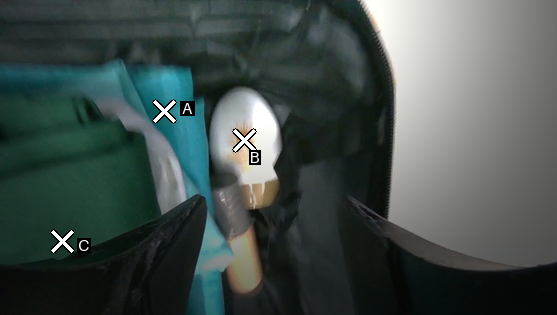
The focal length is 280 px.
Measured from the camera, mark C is thirteen centimetres away.
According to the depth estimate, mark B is twenty-three centimetres from the camera.
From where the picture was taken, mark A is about eighteen centimetres away.
